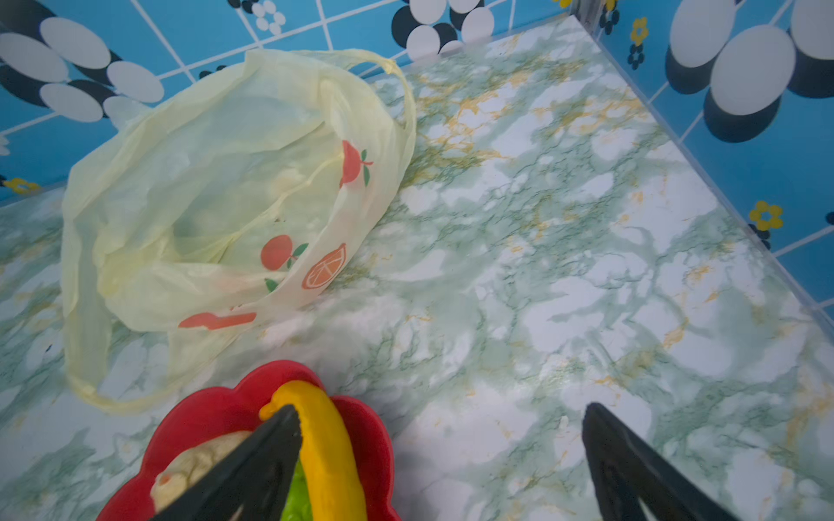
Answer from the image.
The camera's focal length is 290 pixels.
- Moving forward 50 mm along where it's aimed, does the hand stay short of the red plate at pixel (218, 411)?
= Yes.
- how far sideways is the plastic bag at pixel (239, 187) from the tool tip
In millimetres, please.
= 273 left
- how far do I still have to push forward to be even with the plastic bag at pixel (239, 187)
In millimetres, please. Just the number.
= 334
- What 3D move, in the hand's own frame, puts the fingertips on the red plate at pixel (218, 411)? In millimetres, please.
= 193 left, 144 down and 109 forward
